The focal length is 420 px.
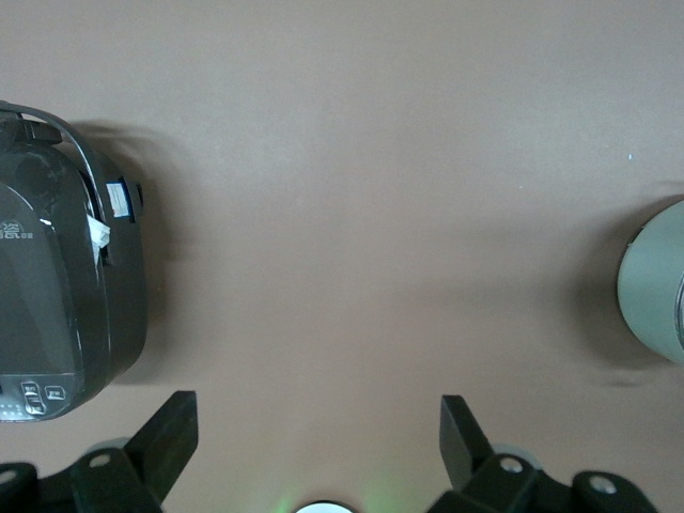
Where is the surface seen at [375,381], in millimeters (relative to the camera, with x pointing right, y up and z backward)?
(49, -194, -669)

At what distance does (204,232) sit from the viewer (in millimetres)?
636

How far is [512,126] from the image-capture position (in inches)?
23.06

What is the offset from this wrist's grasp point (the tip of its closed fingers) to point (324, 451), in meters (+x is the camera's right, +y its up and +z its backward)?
(-0.025, -0.260, -0.533)

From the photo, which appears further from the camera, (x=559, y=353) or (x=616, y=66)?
(x=559, y=353)

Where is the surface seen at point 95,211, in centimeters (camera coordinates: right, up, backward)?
(-29.8, 6.0, -49.0)

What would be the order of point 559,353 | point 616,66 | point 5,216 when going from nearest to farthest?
point 5,216 < point 616,66 < point 559,353

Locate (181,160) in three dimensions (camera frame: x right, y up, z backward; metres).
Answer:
(-0.245, 0.150, -0.617)

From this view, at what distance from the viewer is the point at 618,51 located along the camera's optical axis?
22.09 inches

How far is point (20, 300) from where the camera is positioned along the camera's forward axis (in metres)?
0.471

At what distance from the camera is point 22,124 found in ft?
1.577

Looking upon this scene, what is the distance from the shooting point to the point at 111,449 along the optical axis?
4.22 inches

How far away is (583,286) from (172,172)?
0.644m

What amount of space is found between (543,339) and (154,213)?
24.94 inches

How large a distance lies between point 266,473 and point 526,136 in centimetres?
68.4

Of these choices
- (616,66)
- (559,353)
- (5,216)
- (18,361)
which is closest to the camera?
(5,216)

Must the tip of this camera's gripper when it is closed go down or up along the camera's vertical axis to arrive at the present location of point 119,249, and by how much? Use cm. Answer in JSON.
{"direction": "up", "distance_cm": 7.7}

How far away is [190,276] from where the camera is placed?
2.134 ft

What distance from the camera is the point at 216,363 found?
677mm

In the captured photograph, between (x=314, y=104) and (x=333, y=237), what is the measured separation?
0.195 meters

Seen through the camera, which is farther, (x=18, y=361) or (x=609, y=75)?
(x=609, y=75)

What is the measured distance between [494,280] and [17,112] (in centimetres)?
65.8

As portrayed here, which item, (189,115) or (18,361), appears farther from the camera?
(189,115)

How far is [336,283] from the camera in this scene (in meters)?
0.641

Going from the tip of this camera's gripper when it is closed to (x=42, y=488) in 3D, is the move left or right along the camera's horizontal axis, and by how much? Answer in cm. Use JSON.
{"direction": "left", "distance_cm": 6.4}

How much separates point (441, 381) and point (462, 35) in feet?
1.680

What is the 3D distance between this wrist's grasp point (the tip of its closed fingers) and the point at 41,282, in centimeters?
45.1
